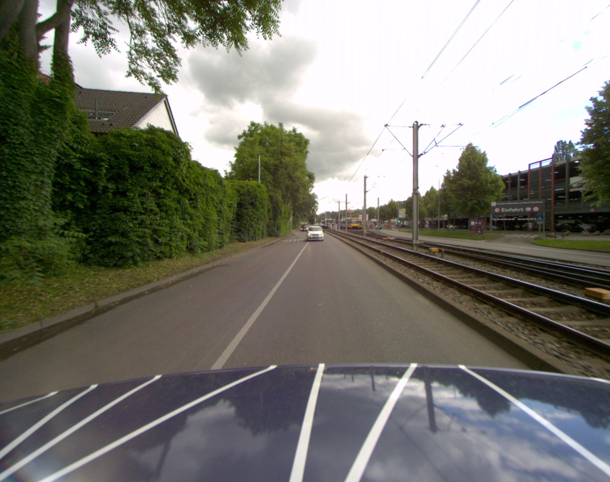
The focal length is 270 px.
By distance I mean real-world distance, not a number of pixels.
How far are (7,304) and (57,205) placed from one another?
2.92 m

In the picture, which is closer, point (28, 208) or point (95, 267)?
point (28, 208)

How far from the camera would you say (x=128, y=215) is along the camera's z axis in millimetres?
8830

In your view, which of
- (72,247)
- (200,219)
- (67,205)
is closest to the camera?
(72,247)

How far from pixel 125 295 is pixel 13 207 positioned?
2645mm

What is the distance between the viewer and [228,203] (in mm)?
15816

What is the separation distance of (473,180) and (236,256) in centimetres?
3497

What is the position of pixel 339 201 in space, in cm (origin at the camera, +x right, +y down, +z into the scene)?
(901, -1007, 6813)

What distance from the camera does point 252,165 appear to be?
27878 mm

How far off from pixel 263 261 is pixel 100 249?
20.6ft

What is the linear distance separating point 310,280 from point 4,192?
693 centimetres

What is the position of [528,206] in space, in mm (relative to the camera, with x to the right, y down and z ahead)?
(27465, -4222, 31413)

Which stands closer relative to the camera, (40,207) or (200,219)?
(40,207)

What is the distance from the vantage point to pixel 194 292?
7503mm

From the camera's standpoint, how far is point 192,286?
814cm

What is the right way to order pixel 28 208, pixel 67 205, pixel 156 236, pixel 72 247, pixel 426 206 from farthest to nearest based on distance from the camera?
1. pixel 426 206
2. pixel 156 236
3. pixel 67 205
4. pixel 72 247
5. pixel 28 208

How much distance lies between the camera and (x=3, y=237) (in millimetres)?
5756

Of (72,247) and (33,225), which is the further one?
(72,247)

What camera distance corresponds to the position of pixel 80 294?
20.4 feet

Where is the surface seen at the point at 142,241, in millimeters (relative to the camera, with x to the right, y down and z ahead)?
(-5074, 3, 8935)

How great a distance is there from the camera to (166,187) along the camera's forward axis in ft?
30.2

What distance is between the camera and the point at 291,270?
1017 cm

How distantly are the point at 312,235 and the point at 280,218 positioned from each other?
810cm
